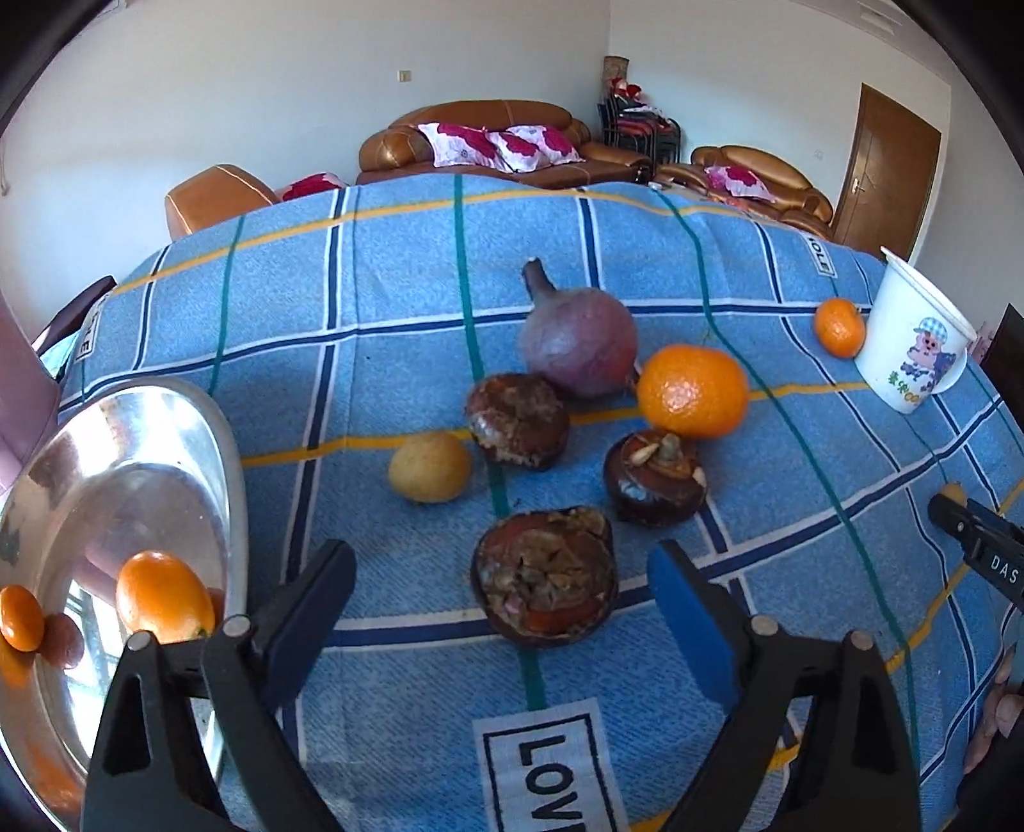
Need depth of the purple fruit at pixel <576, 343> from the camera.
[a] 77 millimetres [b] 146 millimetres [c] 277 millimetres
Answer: b
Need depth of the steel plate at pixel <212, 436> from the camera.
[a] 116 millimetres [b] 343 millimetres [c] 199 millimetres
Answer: a
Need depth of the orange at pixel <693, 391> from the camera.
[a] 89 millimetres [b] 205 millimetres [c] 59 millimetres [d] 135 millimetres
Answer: d
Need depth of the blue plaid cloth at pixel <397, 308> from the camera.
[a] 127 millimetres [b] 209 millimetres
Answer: b
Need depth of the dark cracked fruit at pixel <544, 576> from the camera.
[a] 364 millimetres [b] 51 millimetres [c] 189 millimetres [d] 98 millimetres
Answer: d
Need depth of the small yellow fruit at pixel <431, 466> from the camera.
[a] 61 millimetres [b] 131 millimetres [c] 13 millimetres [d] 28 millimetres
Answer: b
